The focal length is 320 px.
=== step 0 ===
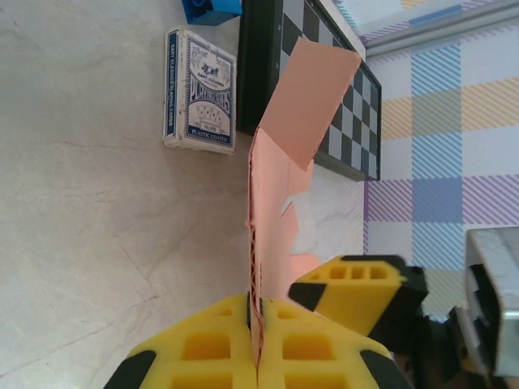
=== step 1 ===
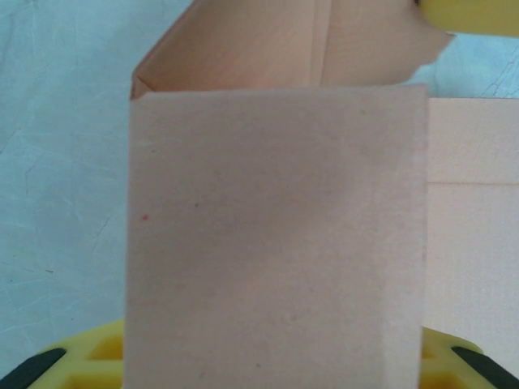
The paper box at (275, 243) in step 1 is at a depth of 3.8 cm.
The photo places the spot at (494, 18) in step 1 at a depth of 7.2 cm.
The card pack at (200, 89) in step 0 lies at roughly 25.3 cm from the camera.
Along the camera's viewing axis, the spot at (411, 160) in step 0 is 64.9 cm out.
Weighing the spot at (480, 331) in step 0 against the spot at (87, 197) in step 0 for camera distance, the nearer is the spot at (480, 331) in step 0.
